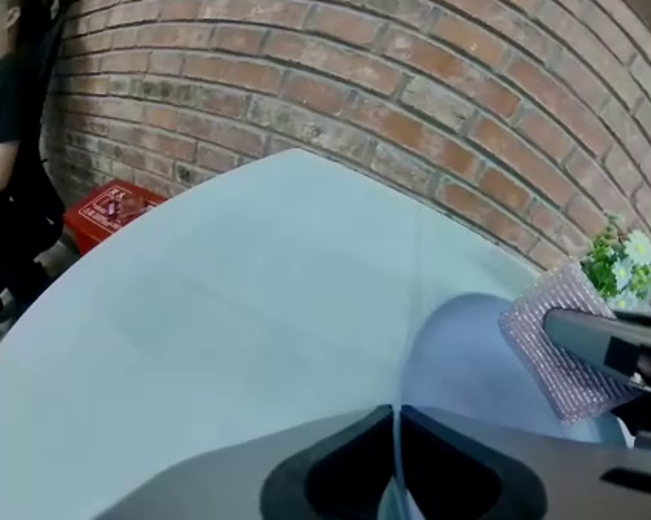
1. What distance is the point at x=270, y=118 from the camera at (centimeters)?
40.3
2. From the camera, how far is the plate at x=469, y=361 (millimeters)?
125
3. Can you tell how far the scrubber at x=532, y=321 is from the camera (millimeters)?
123
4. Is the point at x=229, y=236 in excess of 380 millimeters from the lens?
No.
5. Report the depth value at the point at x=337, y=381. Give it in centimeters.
11.9
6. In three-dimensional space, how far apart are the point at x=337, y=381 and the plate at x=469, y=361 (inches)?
3.6
